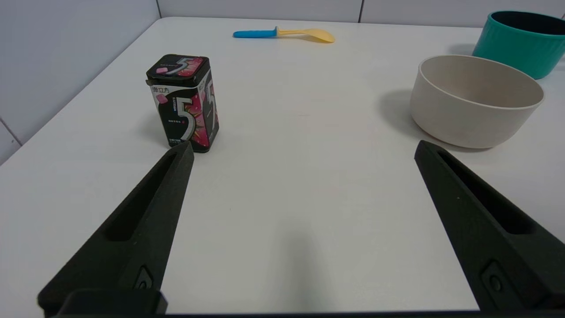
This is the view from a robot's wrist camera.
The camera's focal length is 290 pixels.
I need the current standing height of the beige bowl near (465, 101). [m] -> 0.057 metres
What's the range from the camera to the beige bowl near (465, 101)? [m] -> 0.247 metres
